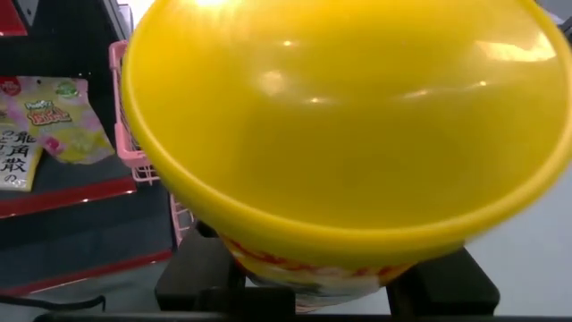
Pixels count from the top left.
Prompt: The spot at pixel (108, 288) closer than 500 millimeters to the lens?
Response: No.

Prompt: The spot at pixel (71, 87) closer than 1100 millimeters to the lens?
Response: Yes.

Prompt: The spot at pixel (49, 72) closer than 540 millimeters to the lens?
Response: No.

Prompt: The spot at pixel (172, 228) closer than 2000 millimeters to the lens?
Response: Yes.

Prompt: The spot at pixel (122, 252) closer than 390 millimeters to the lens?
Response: No.

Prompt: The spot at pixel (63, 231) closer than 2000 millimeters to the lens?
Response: Yes.

